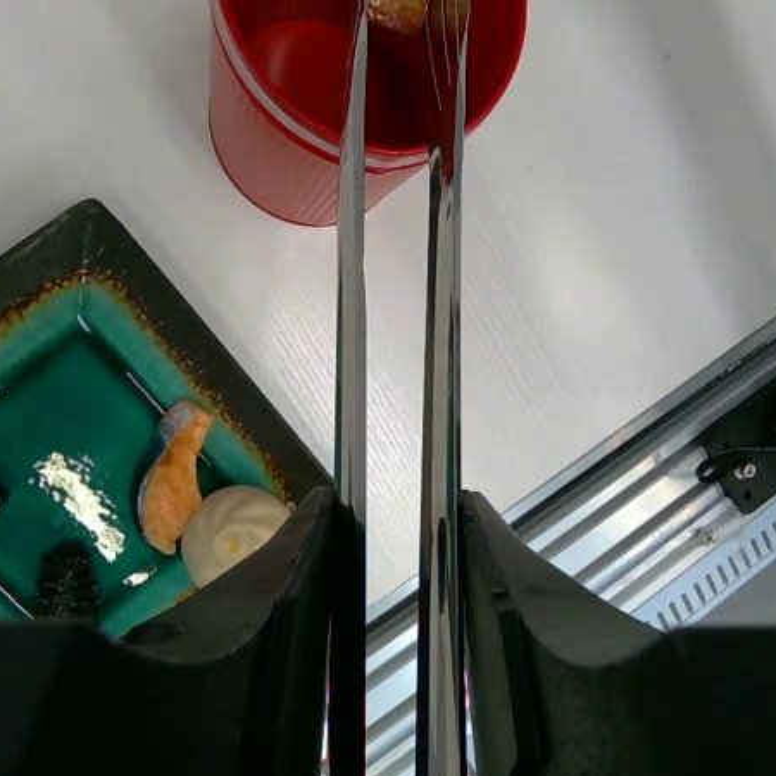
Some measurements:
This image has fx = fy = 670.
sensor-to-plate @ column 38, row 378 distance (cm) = 33
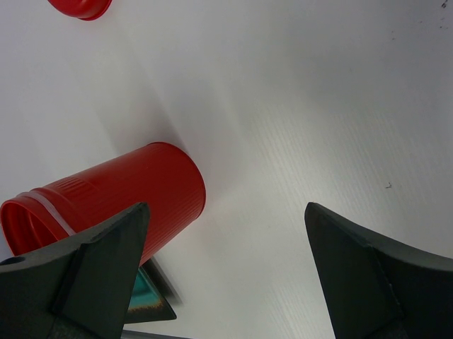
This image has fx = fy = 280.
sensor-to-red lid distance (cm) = 28
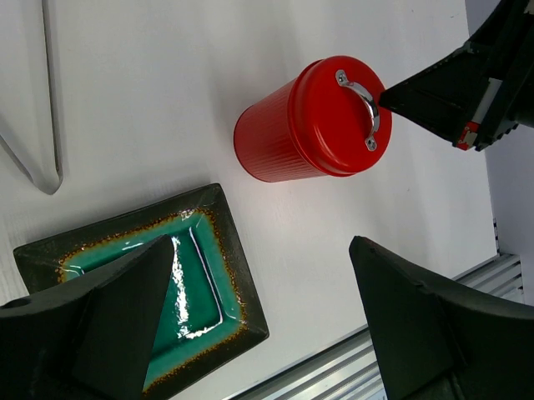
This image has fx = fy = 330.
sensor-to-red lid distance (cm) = 27
